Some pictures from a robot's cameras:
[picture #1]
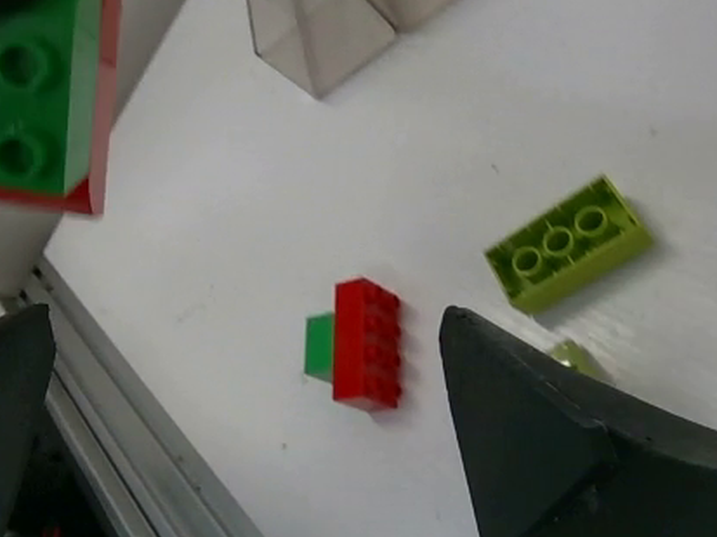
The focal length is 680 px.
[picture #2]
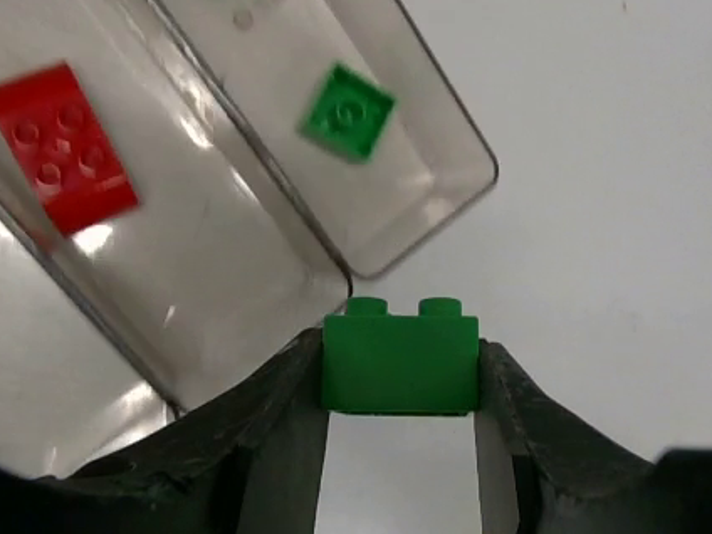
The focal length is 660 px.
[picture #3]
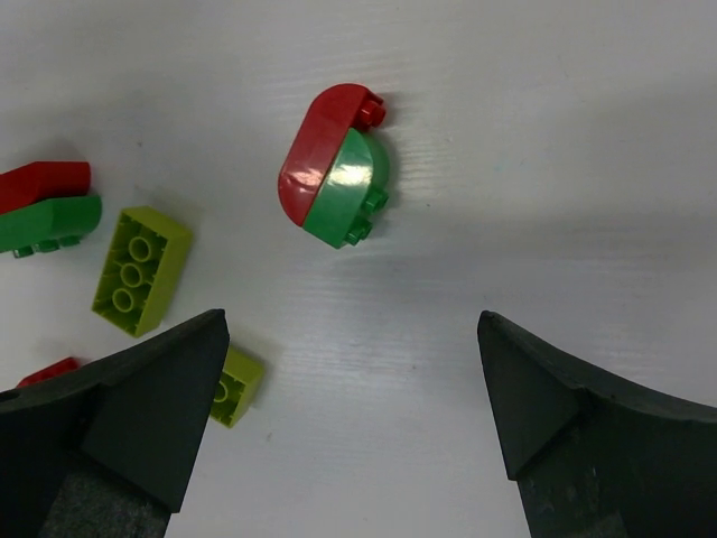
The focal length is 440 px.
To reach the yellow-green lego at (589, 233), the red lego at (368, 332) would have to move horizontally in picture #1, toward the right.
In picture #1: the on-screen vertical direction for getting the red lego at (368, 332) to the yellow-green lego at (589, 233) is up
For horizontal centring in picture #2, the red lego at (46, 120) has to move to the right.
